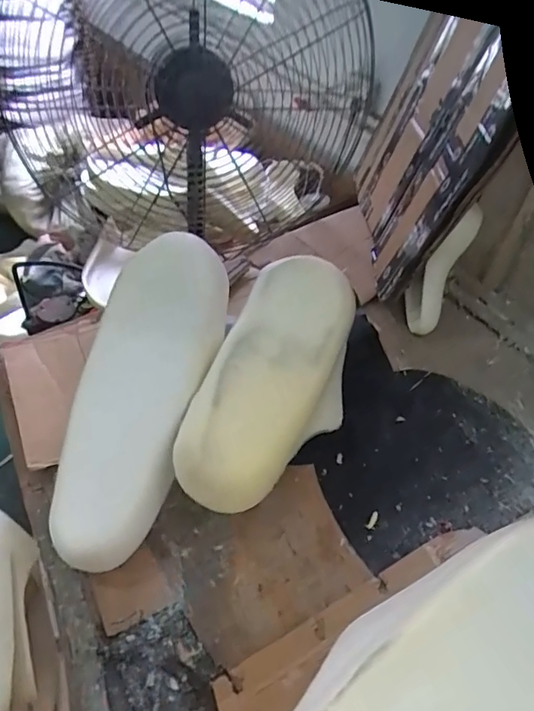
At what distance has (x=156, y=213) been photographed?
3.533ft

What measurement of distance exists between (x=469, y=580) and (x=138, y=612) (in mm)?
392

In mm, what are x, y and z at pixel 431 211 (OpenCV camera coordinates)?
(275, -241, 874)

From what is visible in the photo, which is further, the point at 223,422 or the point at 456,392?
the point at 456,392

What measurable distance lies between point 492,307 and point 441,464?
1.156 feet

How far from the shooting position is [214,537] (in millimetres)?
687

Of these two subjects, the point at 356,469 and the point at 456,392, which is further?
the point at 456,392

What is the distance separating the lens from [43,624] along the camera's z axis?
3.924 feet

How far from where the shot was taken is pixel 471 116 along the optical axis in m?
0.84

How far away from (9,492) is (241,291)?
1.07m

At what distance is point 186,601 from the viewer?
0.64 meters

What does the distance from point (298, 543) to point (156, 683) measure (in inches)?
9.06

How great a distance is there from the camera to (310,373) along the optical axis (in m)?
0.74

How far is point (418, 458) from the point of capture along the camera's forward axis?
2.583 ft

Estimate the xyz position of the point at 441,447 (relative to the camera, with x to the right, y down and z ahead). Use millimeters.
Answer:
(268, 142, 804)

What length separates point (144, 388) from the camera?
73.5 centimetres

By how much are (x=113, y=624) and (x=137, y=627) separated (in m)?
0.03

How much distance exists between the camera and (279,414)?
2.242 feet

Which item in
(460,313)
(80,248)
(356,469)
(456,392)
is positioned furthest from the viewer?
(80,248)

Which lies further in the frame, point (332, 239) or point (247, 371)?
point (332, 239)

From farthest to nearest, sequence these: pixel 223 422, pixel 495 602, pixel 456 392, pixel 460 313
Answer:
pixel 460 313 → pixel 456 392 → pixel 223 422 → pixel 495 602

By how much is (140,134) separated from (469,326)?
0.76 meters

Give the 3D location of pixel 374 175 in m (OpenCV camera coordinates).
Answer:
(0.248, -0.417, 1.211)
